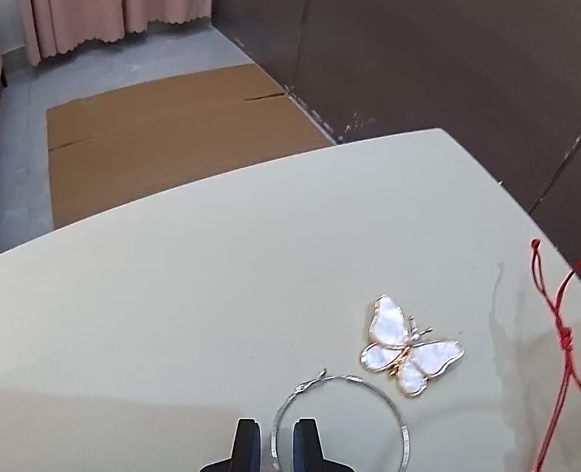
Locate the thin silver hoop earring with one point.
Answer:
(391, 416)

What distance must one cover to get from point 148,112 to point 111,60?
1.464 ft

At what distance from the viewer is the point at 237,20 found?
1281 millimetres

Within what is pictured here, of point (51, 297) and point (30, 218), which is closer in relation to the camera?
point (51, 297)

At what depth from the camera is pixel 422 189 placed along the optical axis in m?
0.216

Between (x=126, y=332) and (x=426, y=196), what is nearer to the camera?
(x=126, y=332)

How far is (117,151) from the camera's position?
889mm

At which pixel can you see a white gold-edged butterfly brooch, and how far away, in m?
(410, 355), 0.147 m

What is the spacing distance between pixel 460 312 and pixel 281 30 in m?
1.108

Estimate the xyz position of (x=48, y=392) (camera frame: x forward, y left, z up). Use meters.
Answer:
(0.118, 0.089, -0.053)

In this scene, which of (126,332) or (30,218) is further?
(30,218)

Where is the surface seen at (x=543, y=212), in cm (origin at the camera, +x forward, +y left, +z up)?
(53.3, -39.0, 5.9)

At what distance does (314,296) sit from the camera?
0.529ft

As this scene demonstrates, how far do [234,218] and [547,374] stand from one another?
0.165m

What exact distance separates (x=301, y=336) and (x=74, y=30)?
1.495 m

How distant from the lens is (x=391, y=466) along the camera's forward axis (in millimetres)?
120

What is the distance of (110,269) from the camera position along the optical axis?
156mm

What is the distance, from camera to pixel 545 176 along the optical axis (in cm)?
51.4

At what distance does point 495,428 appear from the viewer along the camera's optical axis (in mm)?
133

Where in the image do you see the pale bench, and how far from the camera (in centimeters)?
(142, 300), 14.9 centimeters
